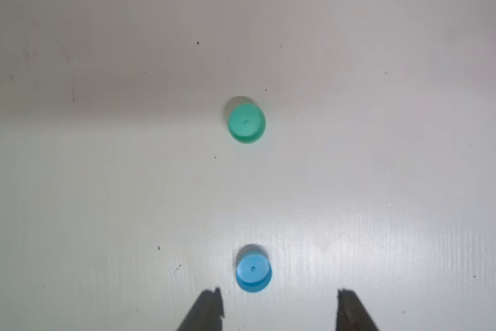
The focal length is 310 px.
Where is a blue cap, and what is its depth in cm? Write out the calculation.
Location: (253, 266)
Endpoints: (253, 250), (253, 292)
Size in the image = 292 - 250 = 42 px
Real size: about 2.9 cm
Depth = focal length * real size / size in the image = 310 * 2.9 / 42 = 21.4 cm
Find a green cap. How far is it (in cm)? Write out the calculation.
Location: (247, 116)
Endpoints: (233, 136), (260, 109)
Size in the image = sqrt((260 - 233)^2 + (136 - 109)^2) = 38 px
Real size: about 2.6 cm
Depth = focal length * real size / size in the image = 310 * 2.6 / 38 = 21.2 cm
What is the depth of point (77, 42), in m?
0.20
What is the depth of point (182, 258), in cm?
22.0
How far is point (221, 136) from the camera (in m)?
0.22
